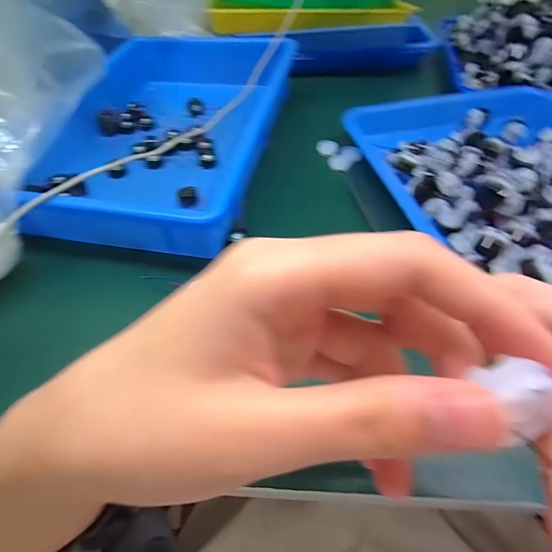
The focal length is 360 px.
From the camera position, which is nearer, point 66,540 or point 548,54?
point 66,540

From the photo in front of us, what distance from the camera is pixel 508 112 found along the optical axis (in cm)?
43.8

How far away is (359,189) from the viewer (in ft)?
1.258

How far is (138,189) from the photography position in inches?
16.00

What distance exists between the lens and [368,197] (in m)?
0.372

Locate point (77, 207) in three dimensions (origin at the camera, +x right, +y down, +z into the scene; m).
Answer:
(-0.201, -0.069, 0.351)

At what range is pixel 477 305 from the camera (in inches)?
3.32

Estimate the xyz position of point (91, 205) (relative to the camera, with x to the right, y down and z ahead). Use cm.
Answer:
(-19.3, -7.3, 36.5)

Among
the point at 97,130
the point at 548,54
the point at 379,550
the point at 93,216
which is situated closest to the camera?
the point at 379,550

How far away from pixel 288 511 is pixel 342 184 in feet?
1.080

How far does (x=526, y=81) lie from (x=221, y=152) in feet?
1.338

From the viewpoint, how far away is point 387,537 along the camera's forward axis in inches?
11.66

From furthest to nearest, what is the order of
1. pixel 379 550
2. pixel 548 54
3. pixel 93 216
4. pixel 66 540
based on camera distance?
1. pixel 548 54
2. pixel 93 216
3. pixel 379 550
4. pixel 66 540

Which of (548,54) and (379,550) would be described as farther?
(548,54)

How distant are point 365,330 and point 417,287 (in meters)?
0.034

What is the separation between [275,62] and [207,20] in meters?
0.176

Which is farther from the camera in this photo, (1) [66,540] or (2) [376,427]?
(1) [66,540]

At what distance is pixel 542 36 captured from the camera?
1.618 ft

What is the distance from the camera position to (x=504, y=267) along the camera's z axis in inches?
11.09

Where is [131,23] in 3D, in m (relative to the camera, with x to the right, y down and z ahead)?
(-0.217, -0.377, 0.533)

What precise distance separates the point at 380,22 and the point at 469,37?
0.440ft

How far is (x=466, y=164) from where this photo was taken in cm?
34.9
